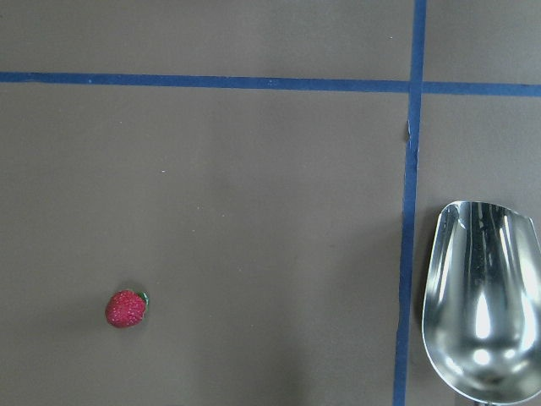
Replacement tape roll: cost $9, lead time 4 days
What's the z-distance of the metal scoop at (482, 295) from the camera? [centimetres] 30.4
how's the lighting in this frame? Dim, with soft shadows
What is the depth value of point (259, 54)? [centimetres] 34.1
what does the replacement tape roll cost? $9
How much distance separates the camera from point (370, 13)? [centimetres] 33.3
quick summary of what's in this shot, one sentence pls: A small red strawberry-like item sits on a plain grey-brown surface marked with crossing blue lines, with a shiny metal scoop-like piece at the right edge.
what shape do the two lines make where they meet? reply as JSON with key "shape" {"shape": "cross"}
